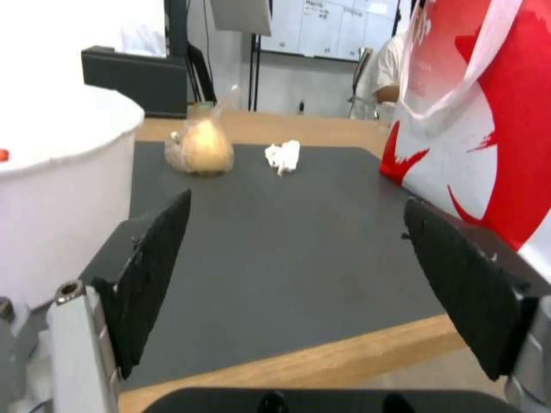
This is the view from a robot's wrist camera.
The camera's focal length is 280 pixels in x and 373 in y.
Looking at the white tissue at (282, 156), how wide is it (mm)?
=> 55 millimetres
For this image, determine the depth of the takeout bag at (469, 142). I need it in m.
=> 0.343 metres
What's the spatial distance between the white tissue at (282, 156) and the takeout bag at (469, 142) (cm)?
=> 26.2 centimetres
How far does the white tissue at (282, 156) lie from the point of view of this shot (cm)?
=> 47.0 centimetres
